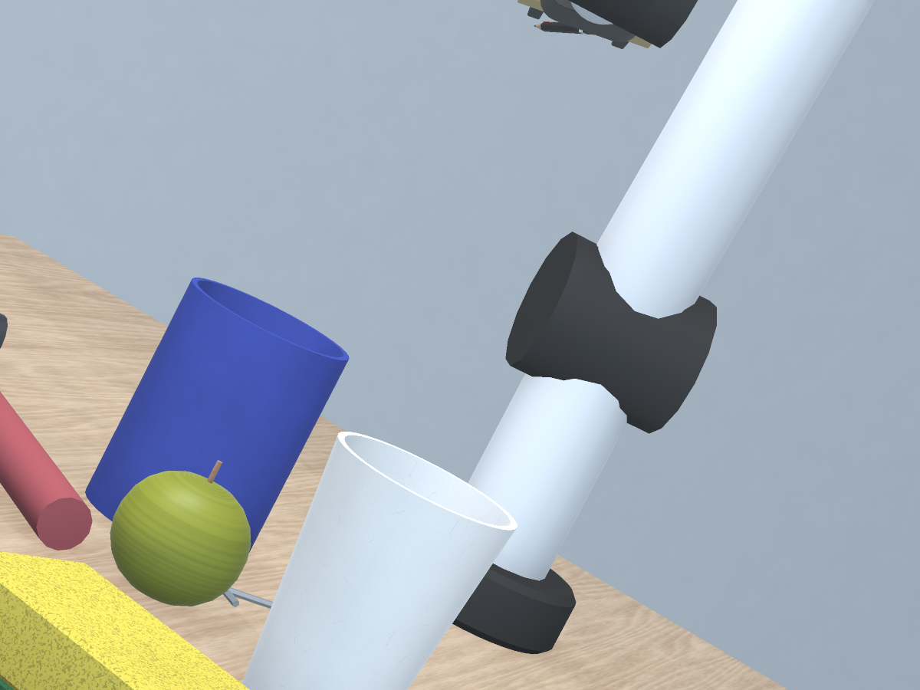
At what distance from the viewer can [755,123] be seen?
134.3 centimetres

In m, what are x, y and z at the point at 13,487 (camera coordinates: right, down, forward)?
(-0.197, 0.063, 1.172)

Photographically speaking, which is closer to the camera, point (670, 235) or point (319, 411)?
point (319, 411)

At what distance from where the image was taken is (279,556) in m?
1.34

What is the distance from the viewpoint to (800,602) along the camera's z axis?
6.02 m

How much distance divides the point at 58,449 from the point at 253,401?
0.14 metres

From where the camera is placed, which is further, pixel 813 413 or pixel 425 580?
pixel 813 413

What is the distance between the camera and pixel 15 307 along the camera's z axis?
1.60 m

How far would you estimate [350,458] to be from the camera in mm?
1045

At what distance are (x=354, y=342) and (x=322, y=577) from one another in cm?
426.5

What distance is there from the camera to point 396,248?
207.71 inches

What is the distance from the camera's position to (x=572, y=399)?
138.5 cm

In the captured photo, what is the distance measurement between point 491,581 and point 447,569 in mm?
336

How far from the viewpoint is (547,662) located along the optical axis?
4.622ft

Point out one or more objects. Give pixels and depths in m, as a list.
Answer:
- mug (223,401): 1.227 m

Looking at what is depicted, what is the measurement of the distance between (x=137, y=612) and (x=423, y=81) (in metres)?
4.24

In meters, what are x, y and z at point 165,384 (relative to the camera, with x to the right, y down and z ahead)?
(-0.137, 0.018, 1.238)

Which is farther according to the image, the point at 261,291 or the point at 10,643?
the point at 261,291
